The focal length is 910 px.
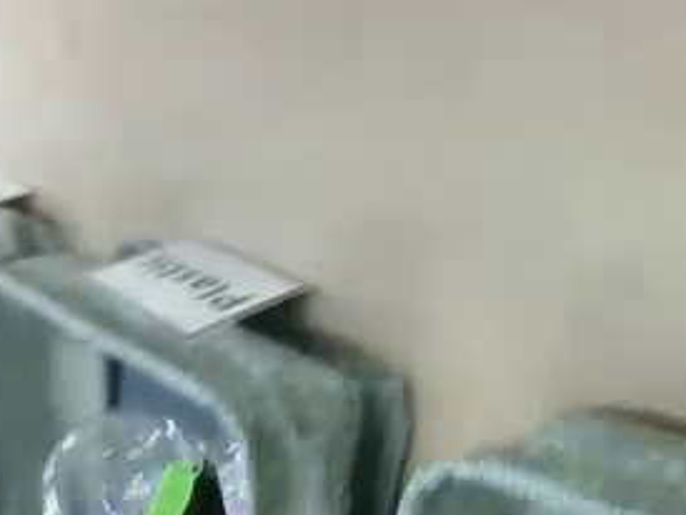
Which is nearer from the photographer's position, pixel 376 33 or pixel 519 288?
pixel 519 288

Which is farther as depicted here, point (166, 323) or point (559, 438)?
point (166, 323)

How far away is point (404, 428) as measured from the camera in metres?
0.43

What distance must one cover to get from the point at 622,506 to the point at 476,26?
236 mm

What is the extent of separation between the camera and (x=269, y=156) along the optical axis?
51.2 cm

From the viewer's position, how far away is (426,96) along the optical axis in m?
0.43

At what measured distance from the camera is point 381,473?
0.44 meters

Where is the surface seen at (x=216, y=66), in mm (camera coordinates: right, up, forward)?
(-79, 117, 551)

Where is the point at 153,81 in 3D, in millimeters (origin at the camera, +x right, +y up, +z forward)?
(-130, 119, 604)

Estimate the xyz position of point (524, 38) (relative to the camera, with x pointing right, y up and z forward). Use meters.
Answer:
(0.079, 0.096, 0.387)

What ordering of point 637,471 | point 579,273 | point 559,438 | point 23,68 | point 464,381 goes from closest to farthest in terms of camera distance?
point 637,471 → point 559,438 → point 579,273 → point 464,381 → point 23,68

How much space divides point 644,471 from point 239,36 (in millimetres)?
362

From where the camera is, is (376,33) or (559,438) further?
(376,33)

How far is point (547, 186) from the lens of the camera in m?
0.38

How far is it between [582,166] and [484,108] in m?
0.06

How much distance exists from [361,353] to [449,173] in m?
0.10

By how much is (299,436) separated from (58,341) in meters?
0.29

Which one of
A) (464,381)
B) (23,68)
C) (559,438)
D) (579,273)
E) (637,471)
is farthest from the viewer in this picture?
(23,68)

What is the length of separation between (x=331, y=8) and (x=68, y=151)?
0.30m

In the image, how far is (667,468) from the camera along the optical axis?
0.29m

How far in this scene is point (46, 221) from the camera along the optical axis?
71.3cm

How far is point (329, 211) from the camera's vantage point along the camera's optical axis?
0.48 meters

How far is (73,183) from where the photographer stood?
2.250 ft
